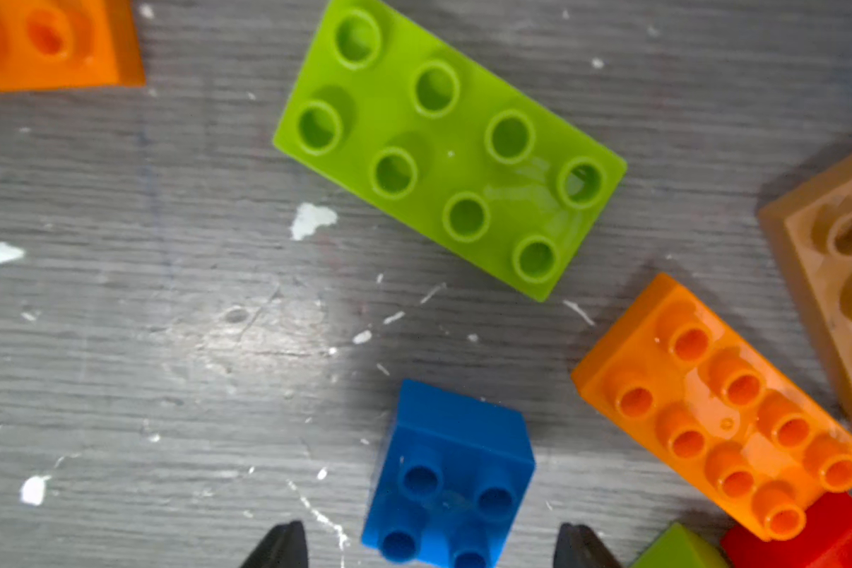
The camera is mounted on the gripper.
- Getting the green brick at (401, 121) to the orange brick at (674, 376) means moving it which way on screen, right or left?
- right
- can you tell me if the green brick at (401, 121) is down or up from the orange brick at (674, 376) in the picture?
- up
